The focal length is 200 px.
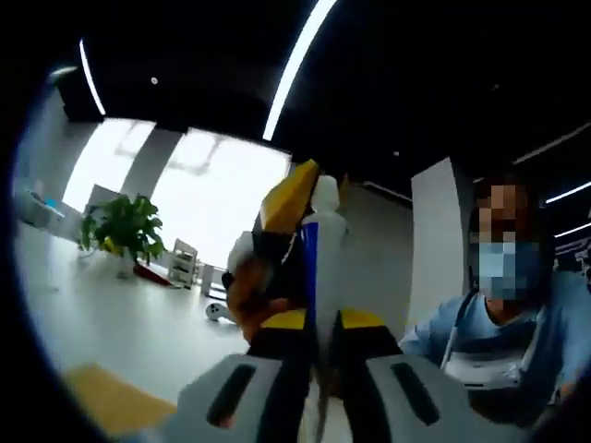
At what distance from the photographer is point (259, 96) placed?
202.6 centimetres

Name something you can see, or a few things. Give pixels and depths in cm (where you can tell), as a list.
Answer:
- potted plant (124, 231)
- person (503, 322)
- white table (112, 322)
- white-and-blue toothpaste tube (319, 249): 10.0 cm

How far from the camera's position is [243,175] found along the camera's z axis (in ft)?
8.151

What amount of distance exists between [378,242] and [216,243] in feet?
7.373

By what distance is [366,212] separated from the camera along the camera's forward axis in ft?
9.379

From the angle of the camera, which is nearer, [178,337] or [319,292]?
[319,292]

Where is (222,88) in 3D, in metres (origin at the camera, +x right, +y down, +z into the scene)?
(-1.217, -1.831, 1.853)

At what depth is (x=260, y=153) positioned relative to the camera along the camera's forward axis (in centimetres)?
264.3

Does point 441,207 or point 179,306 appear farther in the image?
point 441,207

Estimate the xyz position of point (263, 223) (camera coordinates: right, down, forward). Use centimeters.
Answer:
(-3.0, -0.2, 11.1)

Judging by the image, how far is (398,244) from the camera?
2.927 metres

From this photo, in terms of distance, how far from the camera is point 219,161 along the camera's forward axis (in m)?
2.388

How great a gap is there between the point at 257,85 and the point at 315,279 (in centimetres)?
260.0

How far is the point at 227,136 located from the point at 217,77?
0.975m

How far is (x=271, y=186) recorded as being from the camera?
2.603 m

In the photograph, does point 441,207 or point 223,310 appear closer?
point 223,310

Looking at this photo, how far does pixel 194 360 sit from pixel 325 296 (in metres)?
0.307

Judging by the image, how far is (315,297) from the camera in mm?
96
